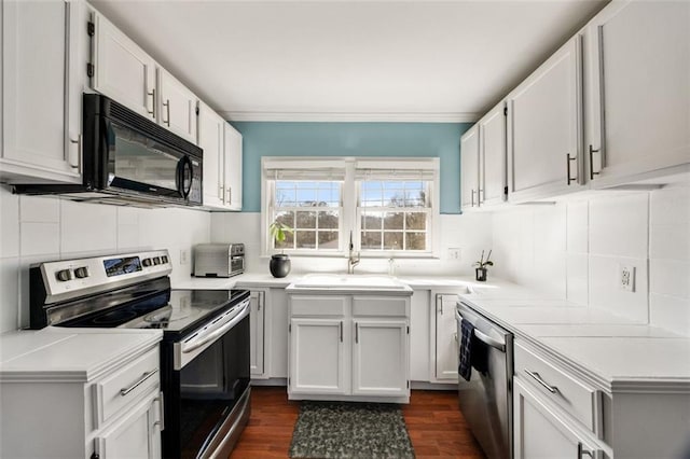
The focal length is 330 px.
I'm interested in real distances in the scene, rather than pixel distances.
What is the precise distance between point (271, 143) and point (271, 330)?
1721 mm

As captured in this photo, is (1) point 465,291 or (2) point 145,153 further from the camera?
(1) point 465,291

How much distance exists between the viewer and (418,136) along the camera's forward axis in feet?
10.3

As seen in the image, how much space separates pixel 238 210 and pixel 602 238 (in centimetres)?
275

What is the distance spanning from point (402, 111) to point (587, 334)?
7.50 ft

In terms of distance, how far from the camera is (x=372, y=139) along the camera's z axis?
314 centimetres

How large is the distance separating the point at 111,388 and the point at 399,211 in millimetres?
2595

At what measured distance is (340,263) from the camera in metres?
3.15

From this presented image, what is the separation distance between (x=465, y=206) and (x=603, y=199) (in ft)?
4.11

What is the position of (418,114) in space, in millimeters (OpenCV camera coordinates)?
(682, -1061, 3045)

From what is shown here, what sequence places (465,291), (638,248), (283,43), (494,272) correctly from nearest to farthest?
(638,248), (283,43), (465,291), (494,272)

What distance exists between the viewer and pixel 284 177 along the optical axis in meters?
3.17

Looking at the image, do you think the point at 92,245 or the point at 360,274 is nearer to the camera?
the point at 92,245

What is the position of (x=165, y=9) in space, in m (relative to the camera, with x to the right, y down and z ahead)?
(-0.88, -1.09, 1.62)

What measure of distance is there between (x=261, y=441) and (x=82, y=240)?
154 centimetres

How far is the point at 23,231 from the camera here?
1.37m

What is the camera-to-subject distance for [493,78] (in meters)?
2.32

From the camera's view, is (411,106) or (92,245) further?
(411,106)

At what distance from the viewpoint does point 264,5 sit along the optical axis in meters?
1.59

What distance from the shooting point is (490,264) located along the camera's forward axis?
2.82 metres

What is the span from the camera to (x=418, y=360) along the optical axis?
8.53ft

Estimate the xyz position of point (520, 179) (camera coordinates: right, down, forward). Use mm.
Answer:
(1080, -309, 2031)

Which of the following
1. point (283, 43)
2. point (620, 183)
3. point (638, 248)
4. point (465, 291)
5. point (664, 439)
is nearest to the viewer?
point (664, 439)
